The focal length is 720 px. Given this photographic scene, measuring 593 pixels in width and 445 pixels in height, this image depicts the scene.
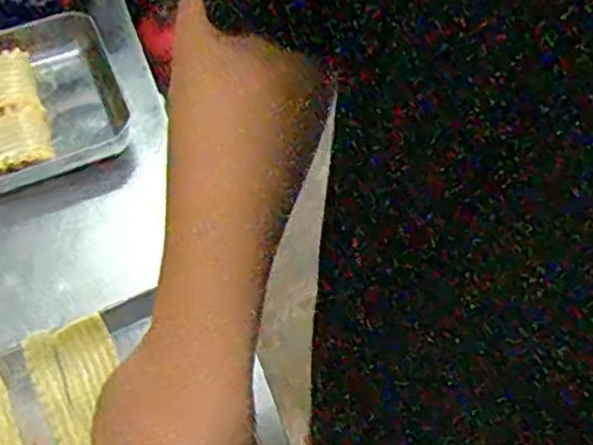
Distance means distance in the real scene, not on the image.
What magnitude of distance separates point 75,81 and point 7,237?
0.206 meters

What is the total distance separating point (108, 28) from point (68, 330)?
34.3 centimetres

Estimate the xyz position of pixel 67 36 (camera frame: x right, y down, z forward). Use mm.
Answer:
(-259, -207, 823)

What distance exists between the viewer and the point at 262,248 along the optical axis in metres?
0.419

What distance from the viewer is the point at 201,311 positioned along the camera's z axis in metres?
0.409

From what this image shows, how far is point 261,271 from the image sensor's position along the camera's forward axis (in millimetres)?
417

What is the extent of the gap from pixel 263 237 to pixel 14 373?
0.333m

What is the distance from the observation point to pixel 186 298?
0.411 meters

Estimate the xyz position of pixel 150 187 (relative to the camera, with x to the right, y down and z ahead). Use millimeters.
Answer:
(-159, -37, 776)

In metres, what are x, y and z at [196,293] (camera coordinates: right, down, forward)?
(-0.059, 0.041, 0.411)

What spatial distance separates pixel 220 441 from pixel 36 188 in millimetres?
434

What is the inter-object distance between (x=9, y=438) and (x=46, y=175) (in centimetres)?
26.9

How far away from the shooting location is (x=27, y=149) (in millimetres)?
736

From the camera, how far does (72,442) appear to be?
1.986 feet

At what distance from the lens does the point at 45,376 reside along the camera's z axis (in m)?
0.624

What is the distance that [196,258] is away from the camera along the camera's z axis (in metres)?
0.418

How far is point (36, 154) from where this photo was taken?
73.4 centimetres
